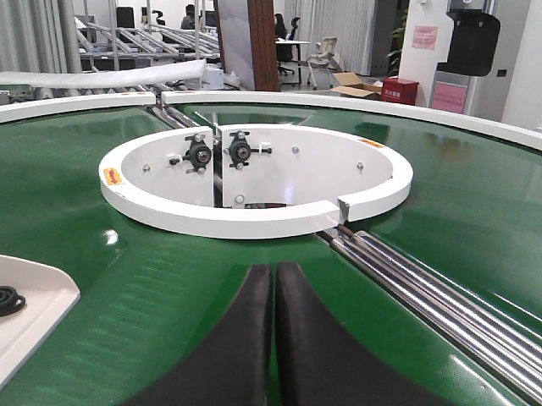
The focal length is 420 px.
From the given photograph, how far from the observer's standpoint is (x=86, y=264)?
1.865 ft

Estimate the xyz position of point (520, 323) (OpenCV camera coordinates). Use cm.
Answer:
(29.3, 15.9, 49.7)

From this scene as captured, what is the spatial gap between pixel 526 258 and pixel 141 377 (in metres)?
0.57

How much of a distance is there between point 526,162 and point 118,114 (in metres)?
1.20

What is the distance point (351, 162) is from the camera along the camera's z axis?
42.39 inches

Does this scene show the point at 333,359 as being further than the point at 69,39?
No

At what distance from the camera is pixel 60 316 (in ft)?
1.54

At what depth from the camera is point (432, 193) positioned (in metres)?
0.87

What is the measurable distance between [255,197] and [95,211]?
561mm

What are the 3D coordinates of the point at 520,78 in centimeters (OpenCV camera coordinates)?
(196.0, -87.3, 332.2)

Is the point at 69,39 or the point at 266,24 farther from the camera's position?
the point at 69,39

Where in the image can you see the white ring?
(253, 222)

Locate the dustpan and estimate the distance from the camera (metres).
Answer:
(34, 297), 0.494 metres

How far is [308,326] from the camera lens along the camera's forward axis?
3.29 inches

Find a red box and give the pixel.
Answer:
[400, 90]

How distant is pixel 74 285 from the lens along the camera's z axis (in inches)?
19.77

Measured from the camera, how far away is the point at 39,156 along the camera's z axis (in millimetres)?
961

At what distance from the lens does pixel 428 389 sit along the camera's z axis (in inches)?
15.80

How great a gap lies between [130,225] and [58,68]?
2.13 m

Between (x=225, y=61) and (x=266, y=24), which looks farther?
(x=225, y=61)
